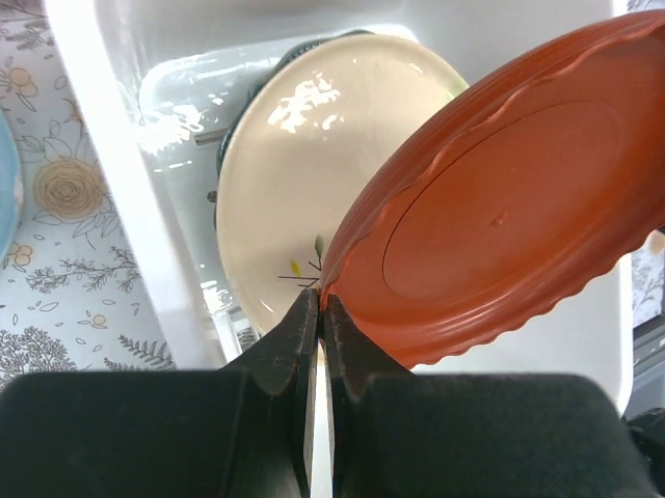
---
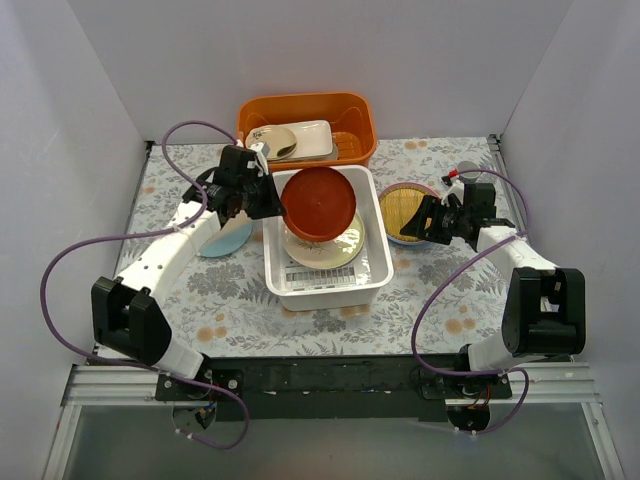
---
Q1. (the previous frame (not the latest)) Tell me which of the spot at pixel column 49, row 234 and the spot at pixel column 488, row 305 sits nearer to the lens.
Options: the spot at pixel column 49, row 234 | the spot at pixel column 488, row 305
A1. the spot at pixel column 488, row 305

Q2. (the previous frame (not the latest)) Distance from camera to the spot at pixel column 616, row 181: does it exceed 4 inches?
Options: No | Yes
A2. Yes

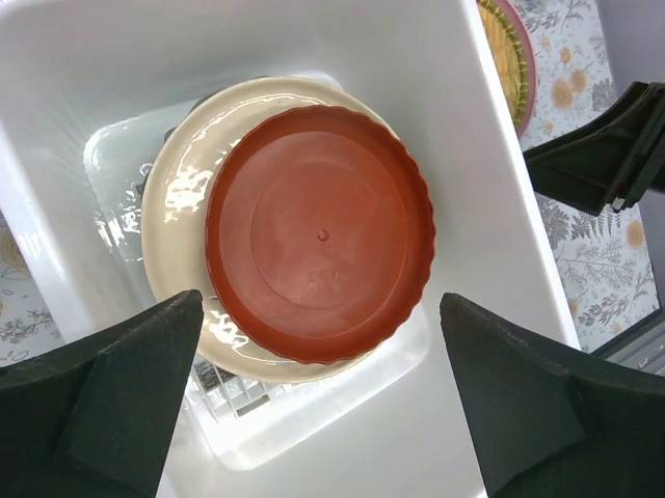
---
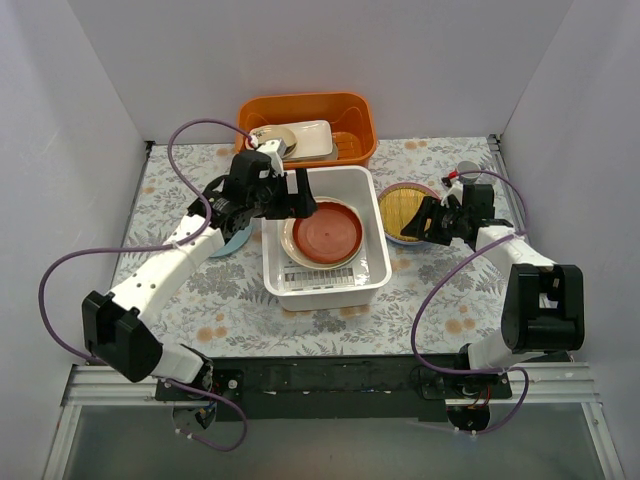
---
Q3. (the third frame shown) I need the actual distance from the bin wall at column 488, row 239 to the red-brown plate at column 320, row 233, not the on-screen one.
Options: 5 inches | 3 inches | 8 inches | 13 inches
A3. 5 inches

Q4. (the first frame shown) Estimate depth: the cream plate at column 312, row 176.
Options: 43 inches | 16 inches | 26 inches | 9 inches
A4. 9 inches

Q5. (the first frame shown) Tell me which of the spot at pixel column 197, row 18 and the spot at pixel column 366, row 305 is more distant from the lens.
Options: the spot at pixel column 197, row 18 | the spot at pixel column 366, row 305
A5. the spot at pixel column 197, row 18

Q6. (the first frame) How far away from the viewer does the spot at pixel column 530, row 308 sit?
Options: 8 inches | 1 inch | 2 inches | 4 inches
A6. 8 inches

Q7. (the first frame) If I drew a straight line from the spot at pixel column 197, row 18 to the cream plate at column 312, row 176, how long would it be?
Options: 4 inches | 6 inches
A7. 4 inches

